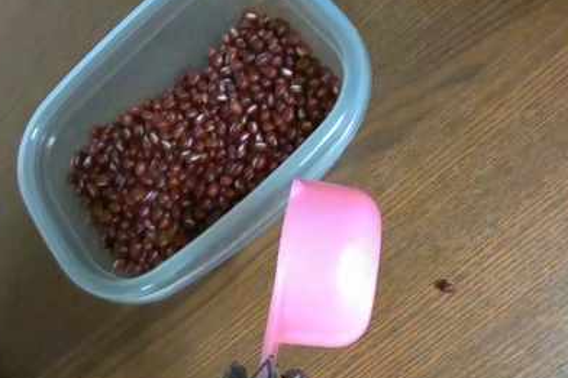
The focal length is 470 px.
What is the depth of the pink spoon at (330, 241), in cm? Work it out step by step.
Actual span ≈ 4.2 cm
Edge pixels: (314, 344), (340, 186)
Apparent span = √((340 - 314)² + (344 - 186)²) = 160 px
Depth = focal length · actual span / apparent span = 470 · 4.2 / 160 = 12.3 cm
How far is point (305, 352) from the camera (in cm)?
23.9
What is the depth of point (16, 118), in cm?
33.4
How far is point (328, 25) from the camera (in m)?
0.189
